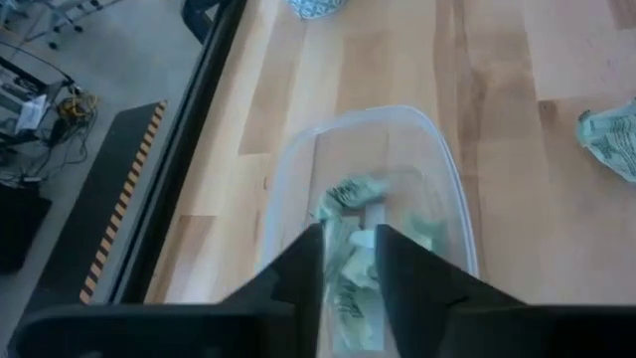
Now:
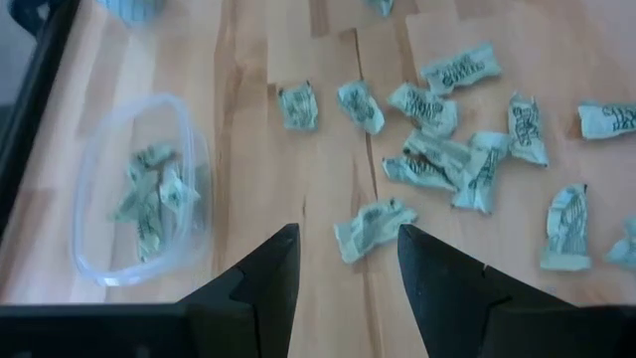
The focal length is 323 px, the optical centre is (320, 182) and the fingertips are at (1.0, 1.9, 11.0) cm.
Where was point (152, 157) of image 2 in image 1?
[355, 196]
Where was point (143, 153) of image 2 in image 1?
[340, 189]
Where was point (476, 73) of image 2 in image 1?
out of view
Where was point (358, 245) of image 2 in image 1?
out of view
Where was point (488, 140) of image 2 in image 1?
out of view
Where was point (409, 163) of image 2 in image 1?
out of view
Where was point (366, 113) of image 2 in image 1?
out of view
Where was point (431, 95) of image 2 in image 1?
out of view
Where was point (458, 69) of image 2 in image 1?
out of view
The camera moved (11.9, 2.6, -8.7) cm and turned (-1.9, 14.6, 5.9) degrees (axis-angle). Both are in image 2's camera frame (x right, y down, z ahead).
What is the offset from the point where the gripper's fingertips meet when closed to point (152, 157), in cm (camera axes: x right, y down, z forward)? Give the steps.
Same point in image 1: (355, 196)
Lens distortion: small
Corrected for the turn = (355, 196) rotated by (1.9, -14.6, -5.9) degrees = (273, 186)
Shift in x = 273 - 152 = 121 px
Pixels from centre = 273 - 320 = -47 px
Depth = (focal length × move right - pixels from centre × move ahead) / shift = (323 × 11.9 - (-47) × (-8.7)) / 121 = (3843.7 - 408.9) / 121 = 3434.8 / 121 = 28.4 cm
Right of the camera ≈ -15.0 cm
Down from the camera ≈ -2.2 cm
From the fingertips = (right, down, depth) - fingertips = (-15.0, -2.2, 28.4) - (1.0, 1.9, 11.0) = (-16.0, -4.1, 17.4) cm
Would the fingertips close on that exact spot? no
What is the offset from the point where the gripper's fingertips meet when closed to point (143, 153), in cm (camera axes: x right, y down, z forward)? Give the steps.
Same point in image 1: (340, 189)
Lens distortion: small
Corrected for the turn = (340, 189) rotated by (1.9, -14.6, -5.9) degrees = (257, 180)
Shift in x = 257 - 143 = 114 px
Pixels from centre = 257 - 320 = -63 px
Depth = (focal length × move right - pixels from centre × move ahead) / shift = (323 × 11.9 - (-63) × (-8.7)) / 114 = (3843.7 - 548.1) / 114 = 3295.6 / 114 = 28.9 cm
Right of the camera ≈ -16.0 cm
Down from the camera ≈ -2.6 cm
From the fingertips = (right, down, depth) - fingertips = (-16.0, -2.6, 28.9) - (1.0, 1.9, 11.0) = (-17.0, -4.5, 17.9) cm
Would the fingertips close on that exact spot? no
